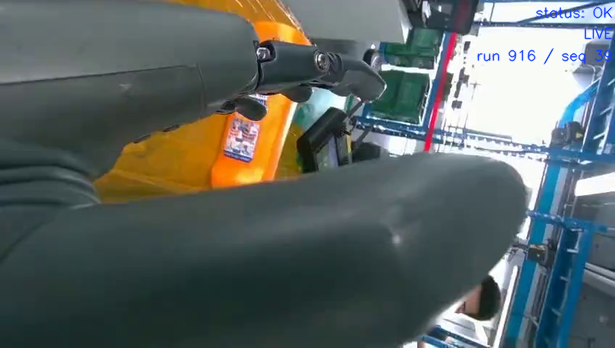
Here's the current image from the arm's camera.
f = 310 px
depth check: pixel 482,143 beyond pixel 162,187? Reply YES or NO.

YES

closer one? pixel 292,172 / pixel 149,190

pixel 149,190

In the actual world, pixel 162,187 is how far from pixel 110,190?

about 59mm

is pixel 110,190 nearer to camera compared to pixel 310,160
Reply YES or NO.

YES

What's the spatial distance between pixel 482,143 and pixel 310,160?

about 2125mm

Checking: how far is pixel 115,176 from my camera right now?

about 299mm

